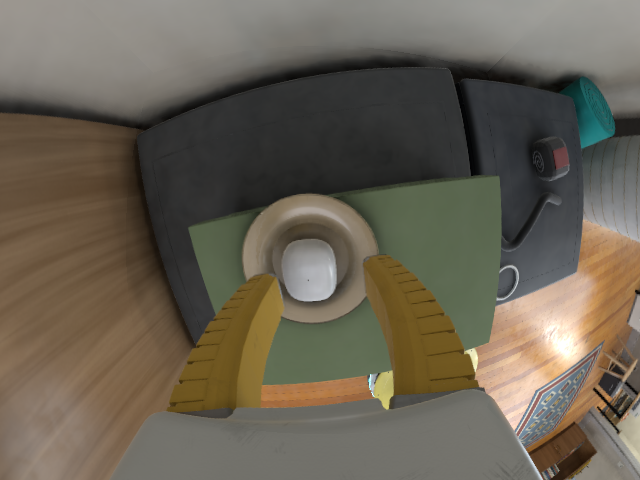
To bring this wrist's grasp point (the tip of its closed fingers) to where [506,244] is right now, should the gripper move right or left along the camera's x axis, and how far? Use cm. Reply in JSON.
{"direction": "right", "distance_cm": 28.9}

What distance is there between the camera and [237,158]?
313mm

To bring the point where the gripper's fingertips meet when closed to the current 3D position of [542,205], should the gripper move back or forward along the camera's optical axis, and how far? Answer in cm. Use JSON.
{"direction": "forward", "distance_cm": 11.4}

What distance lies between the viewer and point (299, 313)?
22.3cm

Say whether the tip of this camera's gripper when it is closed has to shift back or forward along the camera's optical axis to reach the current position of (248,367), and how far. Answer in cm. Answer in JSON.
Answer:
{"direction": "back", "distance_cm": 7.8}

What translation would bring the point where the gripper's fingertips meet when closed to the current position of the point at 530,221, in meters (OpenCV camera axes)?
(0.327, -0.060, 0.122)

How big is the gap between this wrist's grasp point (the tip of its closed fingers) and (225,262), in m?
0.113

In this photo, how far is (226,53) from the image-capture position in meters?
0.232

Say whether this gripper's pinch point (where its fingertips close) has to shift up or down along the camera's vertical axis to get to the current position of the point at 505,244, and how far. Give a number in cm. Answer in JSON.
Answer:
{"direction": "up", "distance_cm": 2.4}

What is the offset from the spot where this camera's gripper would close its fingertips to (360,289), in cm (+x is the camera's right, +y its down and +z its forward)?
(3.5, 1.3, 5.0)

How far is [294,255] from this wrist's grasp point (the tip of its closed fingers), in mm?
37

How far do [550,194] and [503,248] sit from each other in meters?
0.135

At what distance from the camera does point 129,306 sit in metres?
0.276

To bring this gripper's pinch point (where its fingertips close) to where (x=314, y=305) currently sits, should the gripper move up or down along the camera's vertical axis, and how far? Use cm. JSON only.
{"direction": "down", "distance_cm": 2.9}

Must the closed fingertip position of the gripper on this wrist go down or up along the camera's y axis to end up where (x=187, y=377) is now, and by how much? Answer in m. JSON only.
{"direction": "down", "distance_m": 0.017}

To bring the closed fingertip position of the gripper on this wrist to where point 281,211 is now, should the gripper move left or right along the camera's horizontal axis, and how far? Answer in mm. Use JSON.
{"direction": "left", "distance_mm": 33}

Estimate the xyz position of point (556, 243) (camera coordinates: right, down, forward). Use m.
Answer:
(0.455, 0.007, 0.321)

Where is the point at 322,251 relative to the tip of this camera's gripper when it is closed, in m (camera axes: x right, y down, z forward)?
(0.000, -0.022, 0.024)
